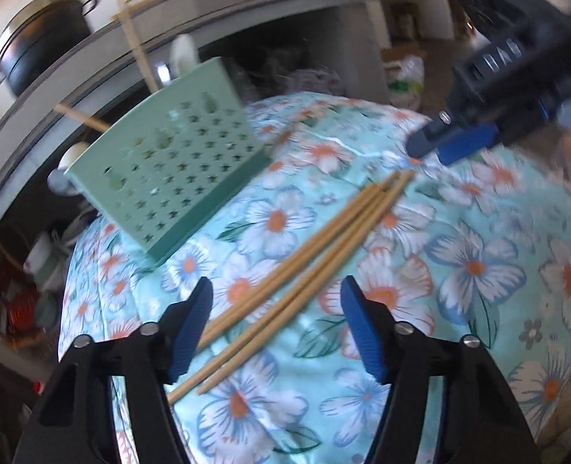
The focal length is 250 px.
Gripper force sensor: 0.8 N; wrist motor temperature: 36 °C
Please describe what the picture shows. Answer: The picture shows several slender wooden sticks and a green container with a pattern of holes on a light blue floral cloth, with dark gripper fingers in the foreground.
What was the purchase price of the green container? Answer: The photo cannot show this.
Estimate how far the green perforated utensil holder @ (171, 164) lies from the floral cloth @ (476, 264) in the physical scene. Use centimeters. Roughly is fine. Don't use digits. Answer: twenty-seven centimetres
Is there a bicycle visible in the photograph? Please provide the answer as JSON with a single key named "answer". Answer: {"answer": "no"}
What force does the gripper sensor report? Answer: 0.8 N
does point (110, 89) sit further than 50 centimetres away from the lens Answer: nope
